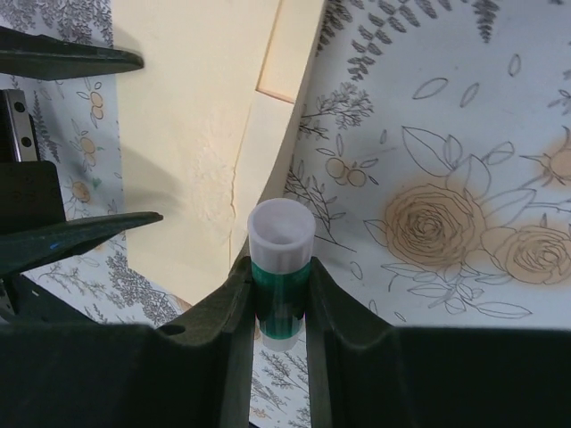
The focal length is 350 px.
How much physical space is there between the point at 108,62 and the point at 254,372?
0.220 m

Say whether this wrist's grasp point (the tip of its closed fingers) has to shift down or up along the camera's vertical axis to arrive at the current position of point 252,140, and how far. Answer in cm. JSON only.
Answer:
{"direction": "up", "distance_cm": 5.5}

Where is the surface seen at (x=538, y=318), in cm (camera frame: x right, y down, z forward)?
(10.8, 4.3, 14.7)

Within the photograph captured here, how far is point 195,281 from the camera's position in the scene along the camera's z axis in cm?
23.7

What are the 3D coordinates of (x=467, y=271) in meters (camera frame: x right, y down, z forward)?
(0.079, 0.023, 0.152)

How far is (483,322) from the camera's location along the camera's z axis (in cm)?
16.0

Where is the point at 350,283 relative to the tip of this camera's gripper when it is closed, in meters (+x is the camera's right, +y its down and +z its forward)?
(0.035, 0.015, 0.034)

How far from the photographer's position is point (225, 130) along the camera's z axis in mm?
170

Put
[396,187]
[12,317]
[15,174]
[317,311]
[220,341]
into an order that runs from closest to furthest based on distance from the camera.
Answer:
1. [220,341]
2. [317,311]
3. [396,187]
4. [15,174]
5. [12,317]

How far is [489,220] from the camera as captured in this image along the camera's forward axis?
0.139 metres

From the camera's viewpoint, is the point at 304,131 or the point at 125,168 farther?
the point at 125,168

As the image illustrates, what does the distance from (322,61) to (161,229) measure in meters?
0.149

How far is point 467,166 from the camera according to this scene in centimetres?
13.4

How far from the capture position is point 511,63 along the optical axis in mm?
114

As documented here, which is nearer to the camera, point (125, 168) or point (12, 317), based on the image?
point (125, 168)

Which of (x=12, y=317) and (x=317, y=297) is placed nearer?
(x=317, y=297)

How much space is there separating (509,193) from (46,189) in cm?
24.3

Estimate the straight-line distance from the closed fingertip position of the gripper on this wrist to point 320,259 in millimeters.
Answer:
41

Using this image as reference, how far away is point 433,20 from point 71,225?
0.180 metres

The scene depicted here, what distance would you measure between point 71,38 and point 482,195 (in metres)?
0.224

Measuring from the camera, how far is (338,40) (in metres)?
0.134

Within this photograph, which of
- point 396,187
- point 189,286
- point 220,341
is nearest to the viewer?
point 220,341

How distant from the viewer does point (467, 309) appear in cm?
16.0

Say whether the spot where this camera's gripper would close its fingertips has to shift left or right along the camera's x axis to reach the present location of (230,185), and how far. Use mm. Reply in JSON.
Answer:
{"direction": "left", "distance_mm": 27}

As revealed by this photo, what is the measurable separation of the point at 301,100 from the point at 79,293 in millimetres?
301

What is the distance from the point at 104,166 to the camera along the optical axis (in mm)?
230

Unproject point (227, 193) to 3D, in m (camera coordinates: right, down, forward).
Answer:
(-0.031, -0.013, 0.187)
